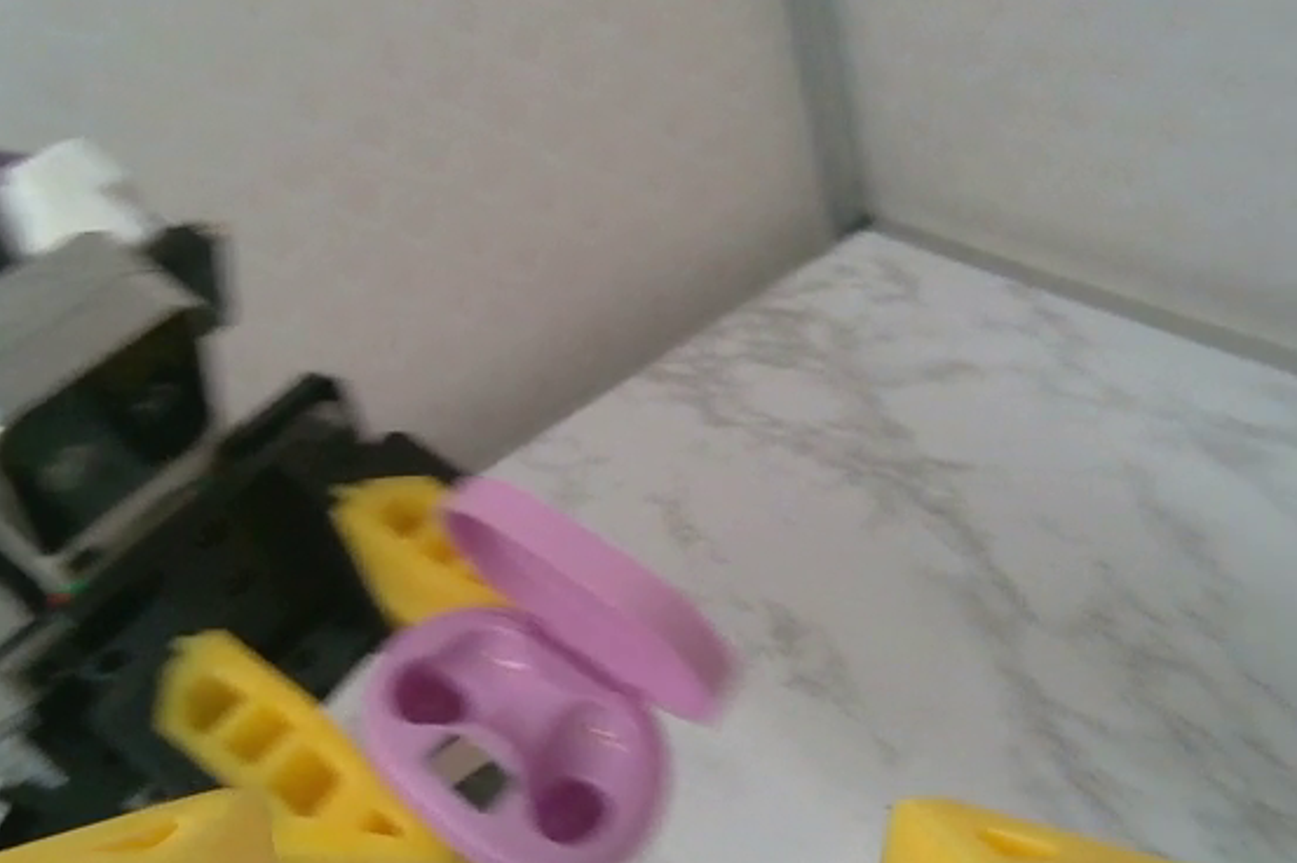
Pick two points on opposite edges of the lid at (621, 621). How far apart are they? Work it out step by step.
Physical span ≈ 5.5 cm
Edge pixels: (450, 499), (721, 693)
Span in pixels = √((721 − 450)² + (693 − 499)²) = 333 px
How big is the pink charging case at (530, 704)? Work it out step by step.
Physical span ≈ 5.4 cm
Edge pixels: (454, 846), (614, 549)
Span in pixels = √((614 − 454)² + (846 − 549)²) = 337 px
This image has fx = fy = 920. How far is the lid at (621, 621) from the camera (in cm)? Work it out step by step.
Depth = focal length × physical span / span in pixels = 920 × 5.5 / 333 = 15.2 cm
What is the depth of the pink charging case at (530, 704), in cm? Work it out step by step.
Depth = focal length × physical span / span in pixels = 920 × 5.4 / 337 = 14.7 cm
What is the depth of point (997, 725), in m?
0.457
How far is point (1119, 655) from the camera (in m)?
0.461
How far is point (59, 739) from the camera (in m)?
0.175
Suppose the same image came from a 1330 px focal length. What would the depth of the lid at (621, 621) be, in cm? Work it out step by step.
Depth = focal length × physical span / span in pixels = 1330 × 5.5 / 333 = 22.0 cm
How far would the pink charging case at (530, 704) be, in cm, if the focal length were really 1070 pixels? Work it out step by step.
Depth = focal length × physical span / span in pixels = 1070 × 5.4 / 337 = 17.1 cm
